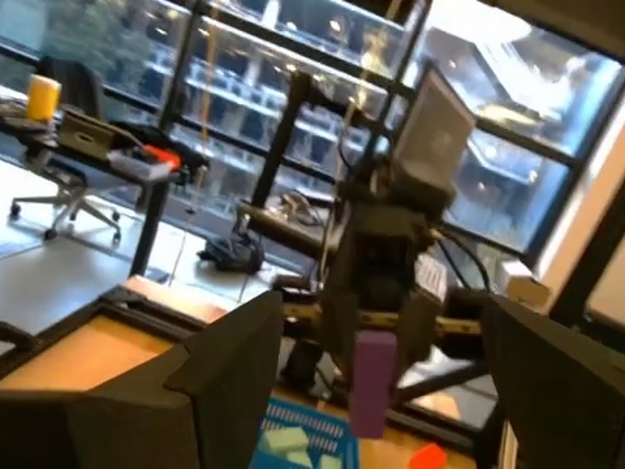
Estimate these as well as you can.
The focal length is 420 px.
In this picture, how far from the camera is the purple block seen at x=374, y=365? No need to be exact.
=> around 28 cm
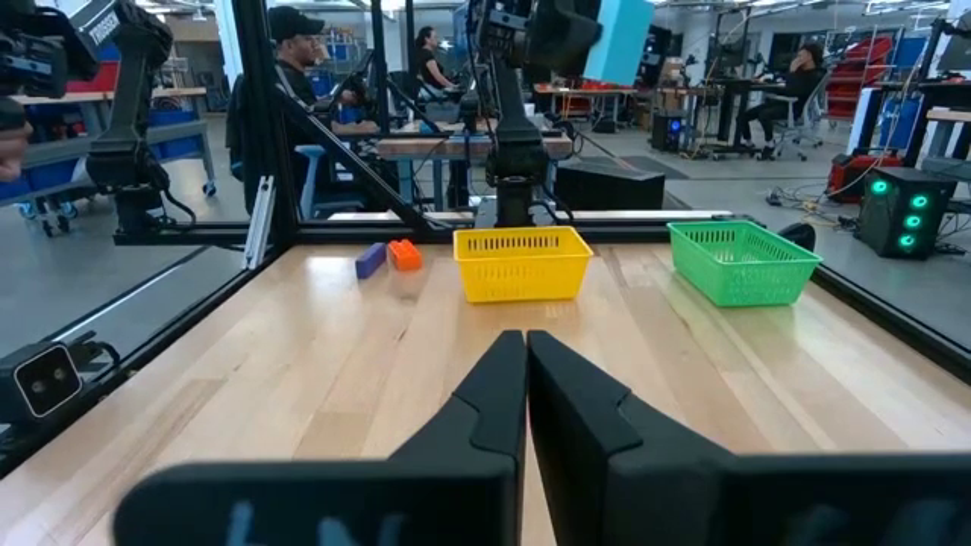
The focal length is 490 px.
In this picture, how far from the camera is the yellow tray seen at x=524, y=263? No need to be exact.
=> around 53 cm
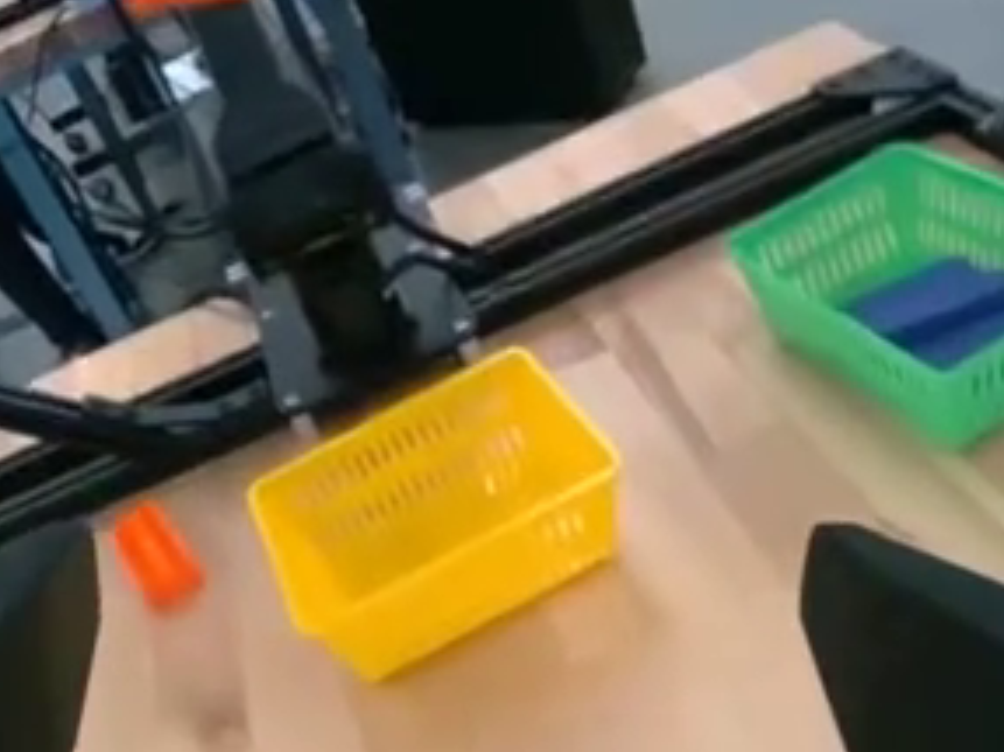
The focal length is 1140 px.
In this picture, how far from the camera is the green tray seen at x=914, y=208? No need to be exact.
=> around 58 cm
